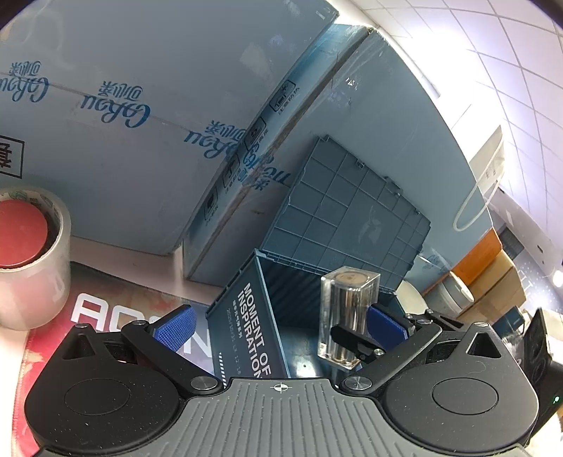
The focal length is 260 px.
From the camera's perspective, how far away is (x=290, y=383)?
0.207ft

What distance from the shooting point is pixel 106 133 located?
14.5cm

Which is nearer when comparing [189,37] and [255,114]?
[189,37]

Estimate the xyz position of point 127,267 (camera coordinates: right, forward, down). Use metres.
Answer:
(-0.145, 0.215, 0.022)

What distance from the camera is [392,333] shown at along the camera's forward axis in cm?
11.0

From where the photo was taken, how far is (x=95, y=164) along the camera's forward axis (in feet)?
0.519

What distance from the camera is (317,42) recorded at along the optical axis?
14.6 cm

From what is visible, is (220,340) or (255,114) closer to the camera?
(255,114)

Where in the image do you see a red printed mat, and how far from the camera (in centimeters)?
(88, 313), 15.9 centimeters

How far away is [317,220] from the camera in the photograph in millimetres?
205

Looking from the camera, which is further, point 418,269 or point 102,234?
point 418,269

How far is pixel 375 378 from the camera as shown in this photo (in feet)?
0.210

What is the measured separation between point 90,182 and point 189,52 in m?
0.125

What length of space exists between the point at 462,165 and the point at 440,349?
0.253 metres

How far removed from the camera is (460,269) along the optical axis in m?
0.524

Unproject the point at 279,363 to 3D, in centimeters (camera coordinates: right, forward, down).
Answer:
(-0.2, 13.7, 6.7)

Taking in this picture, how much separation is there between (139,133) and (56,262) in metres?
0.106

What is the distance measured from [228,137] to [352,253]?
0.489ft
